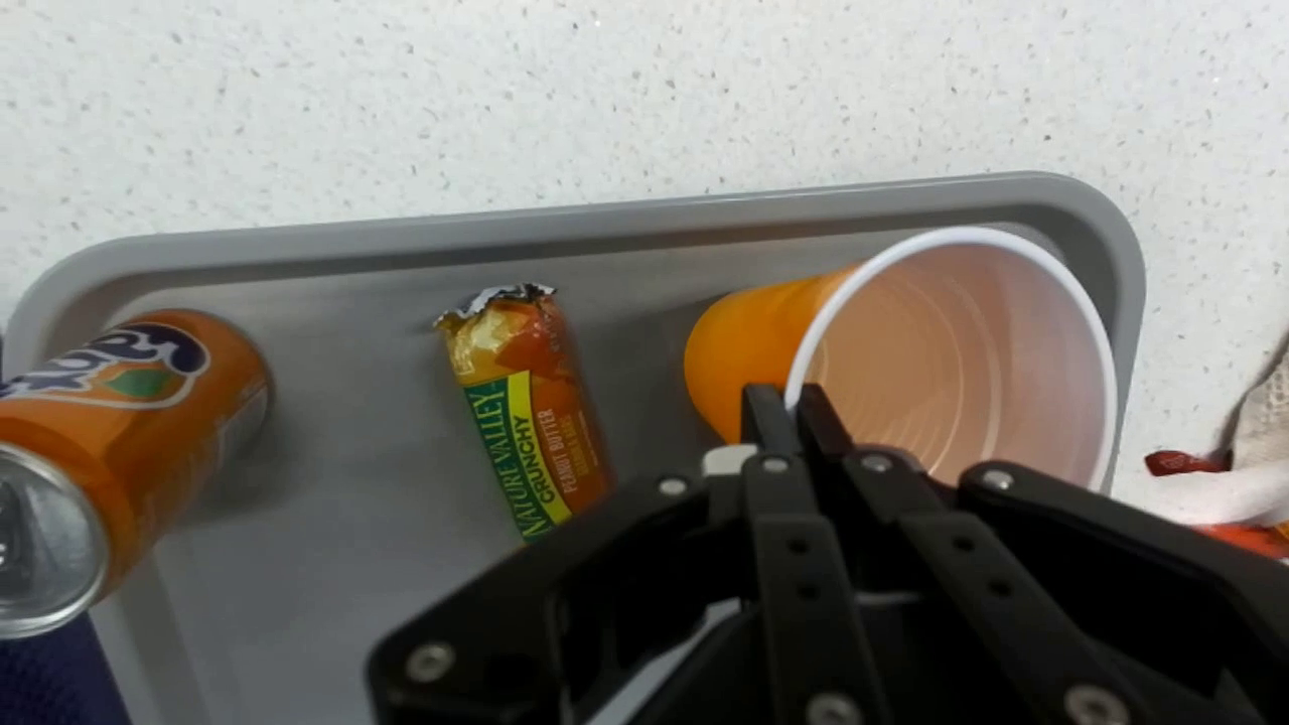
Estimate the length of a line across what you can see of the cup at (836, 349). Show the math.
True size ≈ 13.2 cm
Edges: (687, 343), (1112, 361)
Size in pixels = √((1112 - 687)² + (361 - 343)²) = 425 px
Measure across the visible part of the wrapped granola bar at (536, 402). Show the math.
True size ≈ 3.9 cm
Edges: (477, 427), (579, 386)
Size in pixels = √((579 - 477)² + (427 - 386)²) = 110 px
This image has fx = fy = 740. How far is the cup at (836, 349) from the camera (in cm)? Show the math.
Distance from the camera = focal length · true size / size in pixels = 740 · 13.2 / 425 = 23.0 cm
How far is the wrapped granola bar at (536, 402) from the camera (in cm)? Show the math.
Distance from the camera = focal length · true size / size in pixels = 740 · 3.9 / 110 = 26.2 cm
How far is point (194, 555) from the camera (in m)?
0.29
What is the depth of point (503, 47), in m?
0.25
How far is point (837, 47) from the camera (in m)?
0.26
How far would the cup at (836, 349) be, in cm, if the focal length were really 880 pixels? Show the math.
Distance from the camera = focal length · true size / size in pixels = 880 · 13.2 / 425 = 27.3 cm
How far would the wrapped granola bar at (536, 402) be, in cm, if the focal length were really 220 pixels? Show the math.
Distance from the camera = focal length · true size / size in pixels = 220 · 3.9 / 110 = 7.8 cm
